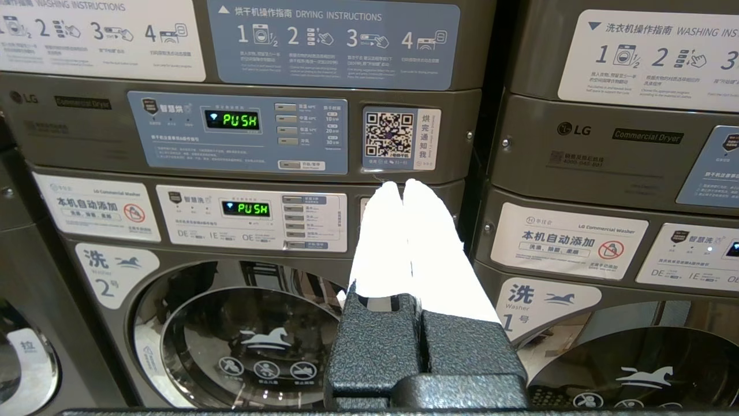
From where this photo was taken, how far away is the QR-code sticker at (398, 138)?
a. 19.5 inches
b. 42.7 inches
a
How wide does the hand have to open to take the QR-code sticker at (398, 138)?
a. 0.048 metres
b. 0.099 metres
b
